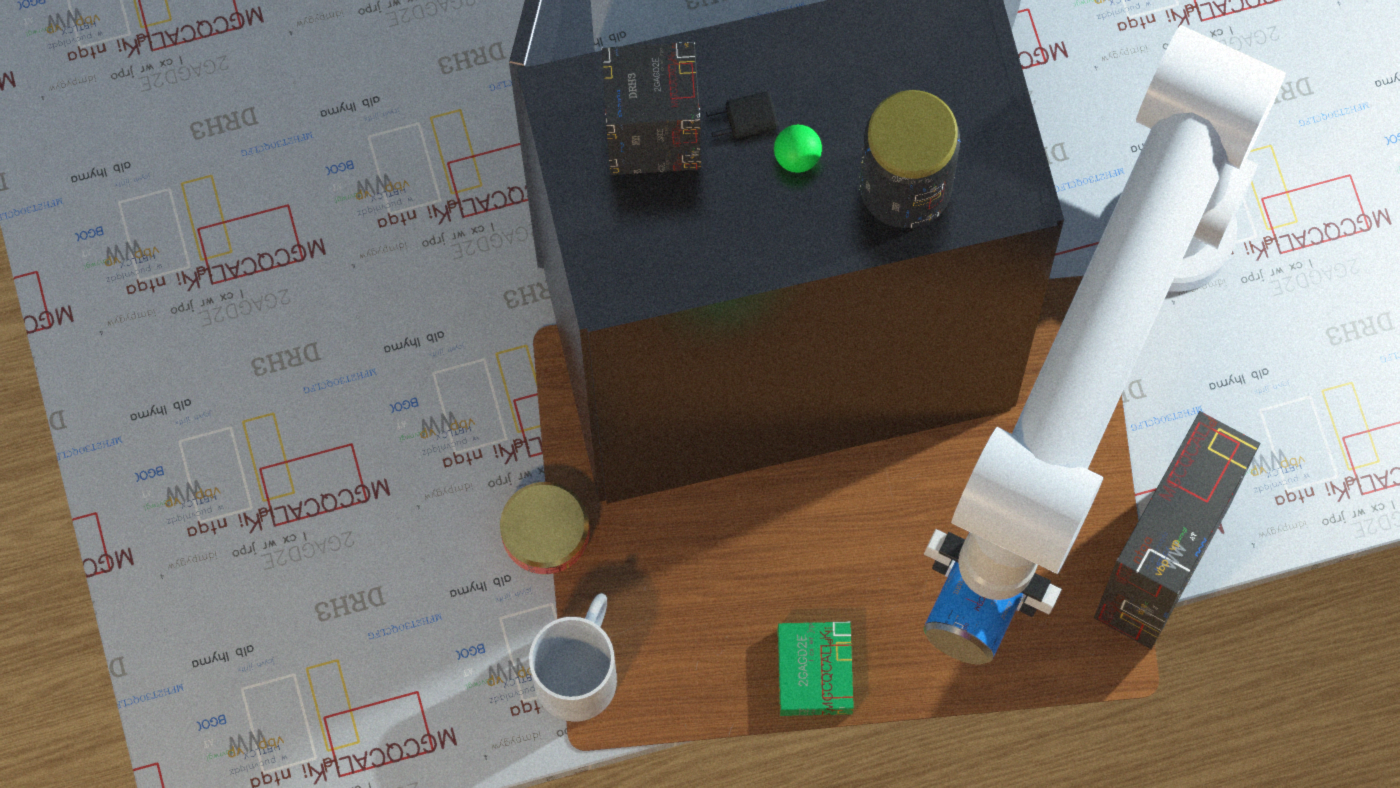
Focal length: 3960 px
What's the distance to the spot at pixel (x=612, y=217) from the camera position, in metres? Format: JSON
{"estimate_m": 3.31}

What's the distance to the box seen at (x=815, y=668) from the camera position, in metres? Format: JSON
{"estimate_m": 3.75}

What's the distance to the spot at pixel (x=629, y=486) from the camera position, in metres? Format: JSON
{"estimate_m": 3.78}

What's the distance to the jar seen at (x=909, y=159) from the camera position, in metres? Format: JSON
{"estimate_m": 3.19}

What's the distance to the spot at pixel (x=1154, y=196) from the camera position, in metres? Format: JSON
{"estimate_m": 3.27}

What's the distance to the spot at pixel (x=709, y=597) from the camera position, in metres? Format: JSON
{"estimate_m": 3.80}

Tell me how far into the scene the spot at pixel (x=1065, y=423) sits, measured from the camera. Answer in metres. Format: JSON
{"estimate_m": 3.24}

